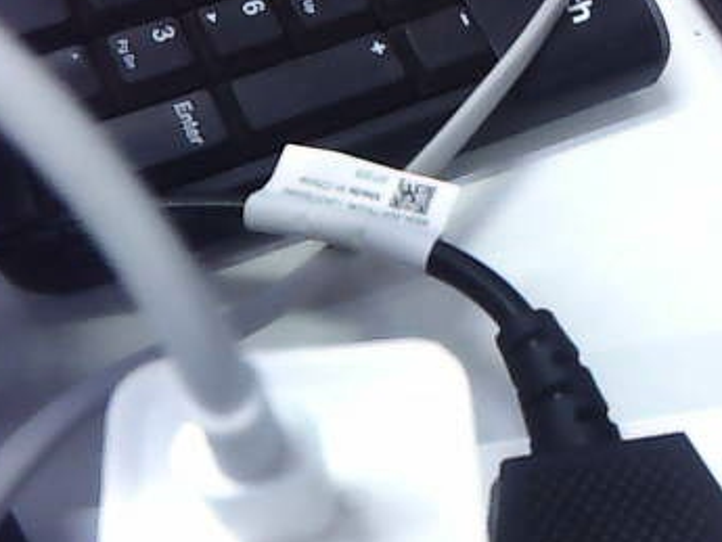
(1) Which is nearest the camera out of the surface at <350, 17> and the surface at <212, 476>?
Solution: the surface at <212, 476>
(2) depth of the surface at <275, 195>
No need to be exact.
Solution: Close to 18 centimeters.
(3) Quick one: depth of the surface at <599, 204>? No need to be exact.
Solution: Depth: 21 centimeters.
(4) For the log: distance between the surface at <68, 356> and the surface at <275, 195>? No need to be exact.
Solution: That's roughly 5 centimeters.
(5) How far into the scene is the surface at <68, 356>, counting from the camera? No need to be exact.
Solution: Depth: 19 centimeters.
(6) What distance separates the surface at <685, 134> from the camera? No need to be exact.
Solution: Roughly 21 centimeters from the viewpoint.
